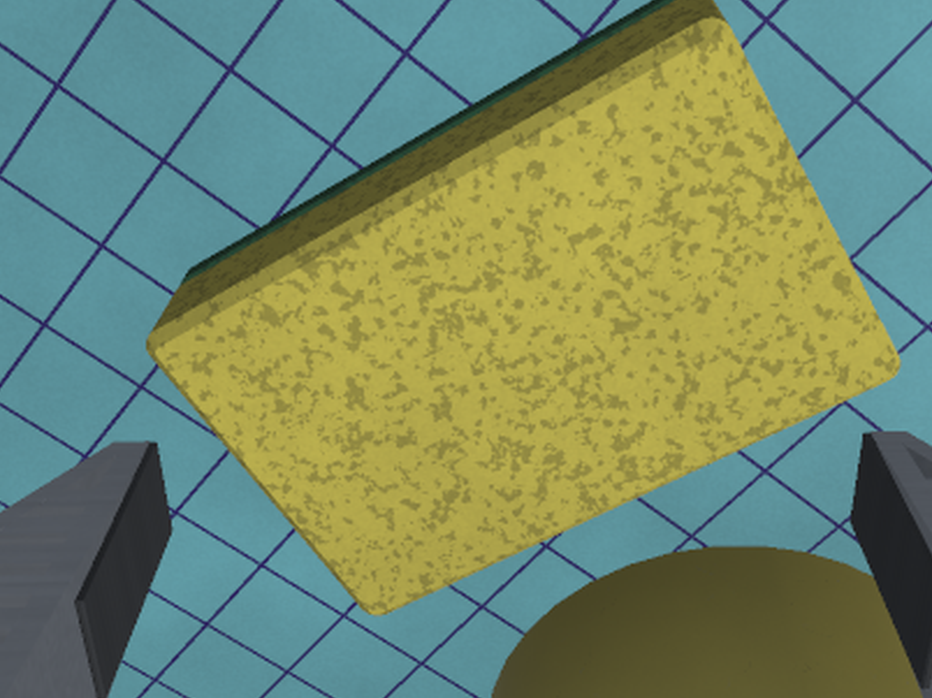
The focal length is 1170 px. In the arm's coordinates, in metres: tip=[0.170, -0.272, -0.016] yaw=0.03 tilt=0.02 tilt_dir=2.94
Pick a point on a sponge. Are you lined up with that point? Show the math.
Sponge: at (529, 311)
Where the gripper would land: (512, 399)
Offset right in the picture ≈ 0.002 m
Offset up in the picture ≈ 0.015 m
Picture right, in the arm's axes = (cos(yaw), sin(yaw)) = (cos(0.03), sin(0.03)) = (1.000, 0.030)
Picture up, in the arm's axes = (-sin(yaw), cos(yaw)) = (-0.030, 1.000)
Move = offset right × picture right + offset up × picture up = 0.002 × (1.000, 0.030) + 0.015 × (-0.030, 1.000) = (0.002, 0.015) m
Goal = tip + move = (0.170, -0.272) + (0.002, 0.015) = (0.172, -0.257) m
Length of the move = √(0.002² + 0.015²) = 0.015 m
Lined up (within 0.02 m)? 0.015 < 0.02, so yes
